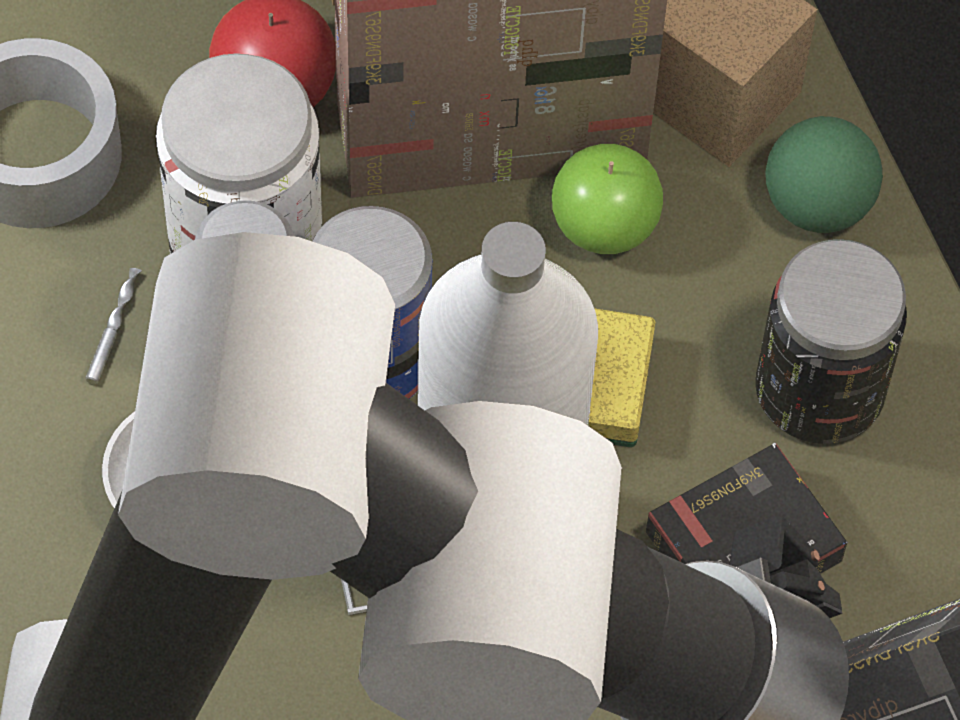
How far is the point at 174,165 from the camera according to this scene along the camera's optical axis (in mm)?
1845

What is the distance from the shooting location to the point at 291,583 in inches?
73.48

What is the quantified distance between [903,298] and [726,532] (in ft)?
0.522

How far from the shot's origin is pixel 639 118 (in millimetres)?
1949

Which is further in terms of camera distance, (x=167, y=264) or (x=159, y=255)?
(x=159, y=255)

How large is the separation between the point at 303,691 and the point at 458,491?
55.2cm

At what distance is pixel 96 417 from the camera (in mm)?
1911

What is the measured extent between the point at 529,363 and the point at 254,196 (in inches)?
10.18

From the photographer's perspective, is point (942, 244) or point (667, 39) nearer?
point (667, 39)

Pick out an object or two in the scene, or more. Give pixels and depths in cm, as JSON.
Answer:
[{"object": "jar", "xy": [238, 145], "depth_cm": 183.3}]

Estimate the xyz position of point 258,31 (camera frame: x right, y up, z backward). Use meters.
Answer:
(-0.127, 0.188, -1.954)

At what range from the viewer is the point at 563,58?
1882 millimetres

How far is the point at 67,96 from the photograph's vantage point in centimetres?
199.8

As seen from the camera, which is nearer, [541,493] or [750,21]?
[541,493]

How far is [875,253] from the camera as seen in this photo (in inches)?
72.53

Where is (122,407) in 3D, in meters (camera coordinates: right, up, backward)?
(-0.200, -0.027, -1.915)

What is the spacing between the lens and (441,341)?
1.658 meters

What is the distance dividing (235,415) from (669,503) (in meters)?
0.634
